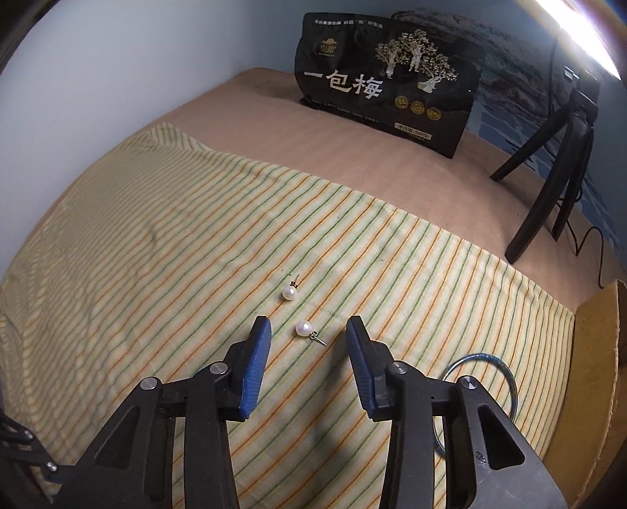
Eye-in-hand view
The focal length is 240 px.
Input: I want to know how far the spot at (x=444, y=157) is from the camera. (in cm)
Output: about 23.1cm
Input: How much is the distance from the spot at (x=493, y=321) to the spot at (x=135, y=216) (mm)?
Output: about 296mm
